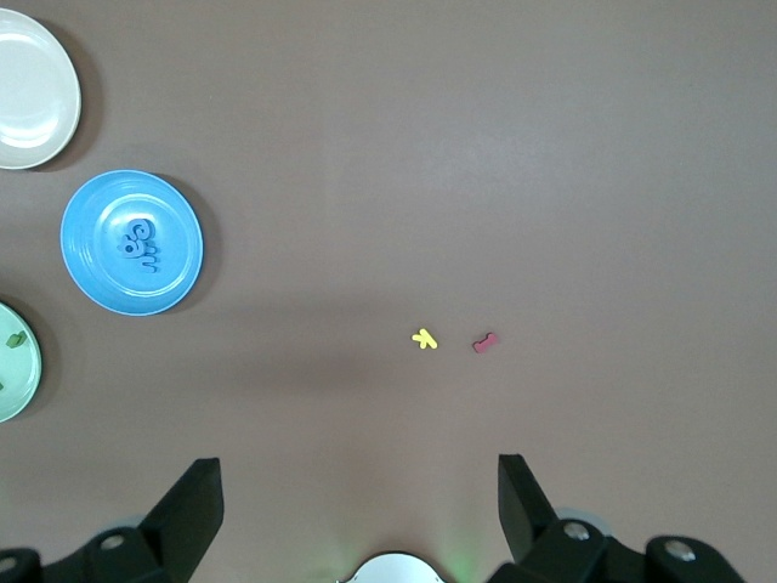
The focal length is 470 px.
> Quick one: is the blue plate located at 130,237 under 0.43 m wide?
yes
